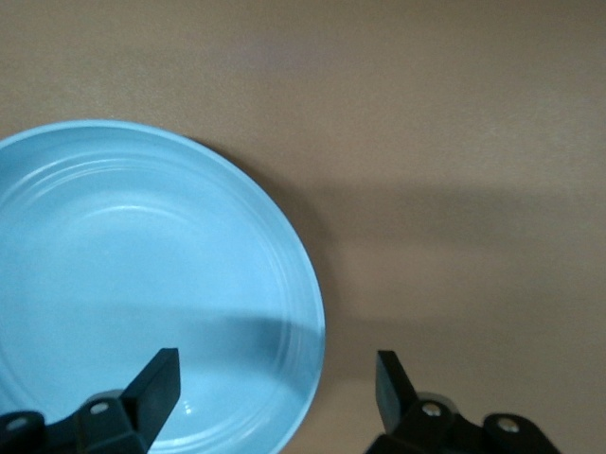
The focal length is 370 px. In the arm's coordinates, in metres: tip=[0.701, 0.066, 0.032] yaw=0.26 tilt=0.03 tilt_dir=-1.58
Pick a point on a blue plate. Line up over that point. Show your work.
Blue plate: pixel (142, 246)
Where the gripper would land: (284, 334)
Gap right in the image: about -0.071 m
Gap up in the image: about 0.048 m
Image right, in the arm's axes = (cos(yaw), sin(yaw)) = (cos(0.26), sin(0.26)) = (0.966, 0.257)
Image up, in the arm's axes = (-sin(yaw), cos(yaw)) = (-0.257, 0.966)
Move = gap right * image right + gap up * image up = -0.071 * (0.966, 0.257) + 0.048 * (-0.257, 0.966) = (-0.081, 0.028) m
New position = tip + move = (0.701, 0.066) + (-0.081, 0.028) = (0.620, 0.094) m
Distance to move = sqrt((-0.081)^2 + 0.028^2) = 0.086 m
Lined up to begin with (within 0.02 m)? 0.086 >= 0.02, so no
